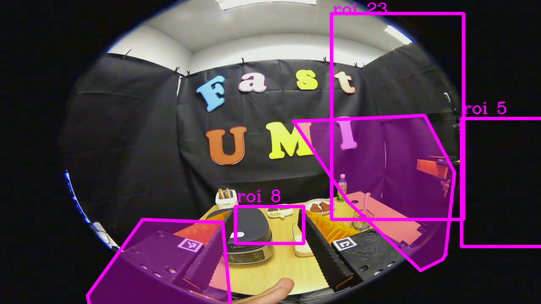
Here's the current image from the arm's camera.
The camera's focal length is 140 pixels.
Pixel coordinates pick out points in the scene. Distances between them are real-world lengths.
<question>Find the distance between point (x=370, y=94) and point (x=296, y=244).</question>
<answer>Roughly 1319 millimetres.</answer>
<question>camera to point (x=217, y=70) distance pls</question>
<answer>Roughly 917 millimetres.</answer>
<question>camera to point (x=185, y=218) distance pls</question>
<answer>Roughly 785 millimetres.</answer>
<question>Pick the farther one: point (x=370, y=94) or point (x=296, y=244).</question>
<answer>Point (x=370, y=94).</answer>
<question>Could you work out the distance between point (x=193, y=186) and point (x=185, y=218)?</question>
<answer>Roughly 310 millimetres.</answer>
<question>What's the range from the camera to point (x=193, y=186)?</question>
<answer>Roughly 905 millimetres.</answer>
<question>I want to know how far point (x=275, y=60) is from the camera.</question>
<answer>Roughly 894 millimetres.</answer>
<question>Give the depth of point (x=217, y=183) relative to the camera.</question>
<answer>Roughly 896 millimetres.</answer>
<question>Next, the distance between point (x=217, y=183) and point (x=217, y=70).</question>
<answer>Roughly 1074 millimetres.</answer>
